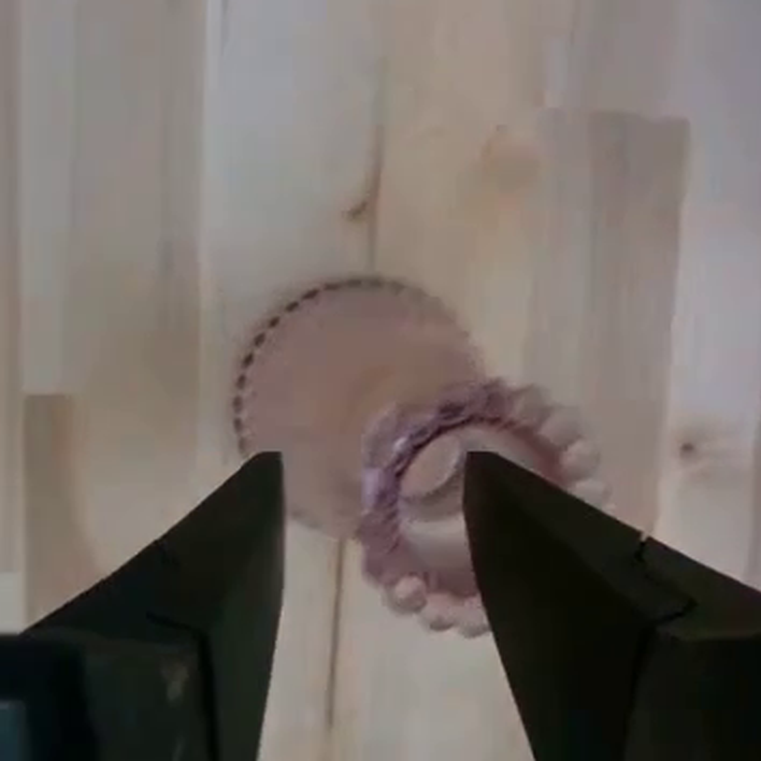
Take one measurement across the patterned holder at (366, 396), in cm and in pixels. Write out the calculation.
Actual size ~ 6.0 cm
Edge pixels: (325, 530), (478, 361)
Size in pixels = sqrt((478 - 325)**2 + (530 - 361)**2) = 228 px
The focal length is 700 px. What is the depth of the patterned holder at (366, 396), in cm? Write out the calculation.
Distance from the camera = focal length * actual size / size in pixels = 700 * 6.0 / 228 = 18.4 cm
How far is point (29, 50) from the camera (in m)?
0.159
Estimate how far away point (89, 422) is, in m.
0.173
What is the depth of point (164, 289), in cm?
17.1
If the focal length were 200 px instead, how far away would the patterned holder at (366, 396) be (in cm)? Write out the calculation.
Distance from the camera = focal length * actual size / size in pixels = 200 * 6.0 / 228 = 5.3 cm
